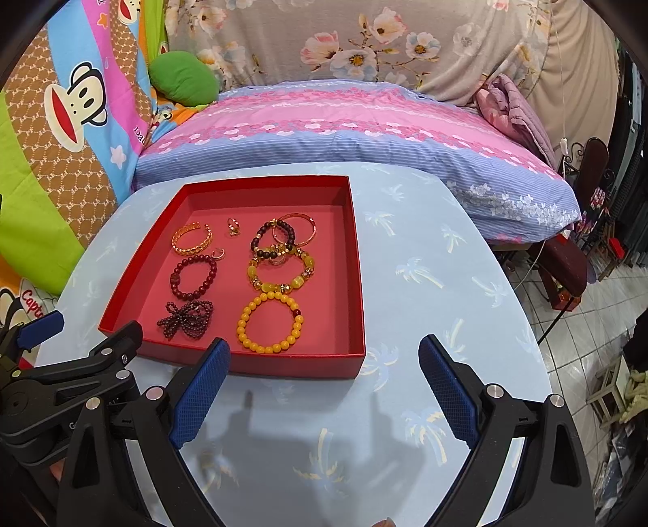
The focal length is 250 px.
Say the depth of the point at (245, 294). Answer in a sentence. It's roughly 9.7 in from the lens.
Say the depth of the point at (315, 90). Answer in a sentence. It's roughly 33.7 in from the lens.
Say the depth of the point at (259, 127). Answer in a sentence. It's roughly 20.3 in from the lens.
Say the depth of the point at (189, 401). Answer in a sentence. It's roughly 2.6 in from the lens.
